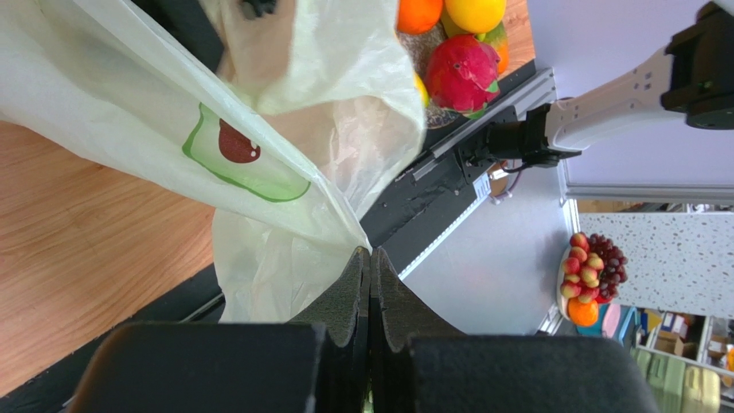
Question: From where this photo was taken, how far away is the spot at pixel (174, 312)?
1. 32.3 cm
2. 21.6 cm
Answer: 1.

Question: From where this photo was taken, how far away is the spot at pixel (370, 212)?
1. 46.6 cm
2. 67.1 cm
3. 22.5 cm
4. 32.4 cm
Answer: 1.

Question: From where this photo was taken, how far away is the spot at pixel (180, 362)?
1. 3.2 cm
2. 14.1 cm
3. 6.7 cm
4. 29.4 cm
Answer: 1.

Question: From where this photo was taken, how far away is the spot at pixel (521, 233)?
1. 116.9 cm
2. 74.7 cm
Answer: 2.

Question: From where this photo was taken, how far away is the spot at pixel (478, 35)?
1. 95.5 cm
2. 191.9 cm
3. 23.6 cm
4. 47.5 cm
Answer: 4.

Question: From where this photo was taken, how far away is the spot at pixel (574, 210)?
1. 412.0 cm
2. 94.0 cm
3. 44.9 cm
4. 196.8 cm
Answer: 2.

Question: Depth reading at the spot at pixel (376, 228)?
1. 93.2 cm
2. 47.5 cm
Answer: 2.

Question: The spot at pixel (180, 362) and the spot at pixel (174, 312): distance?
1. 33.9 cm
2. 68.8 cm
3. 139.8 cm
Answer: 1.

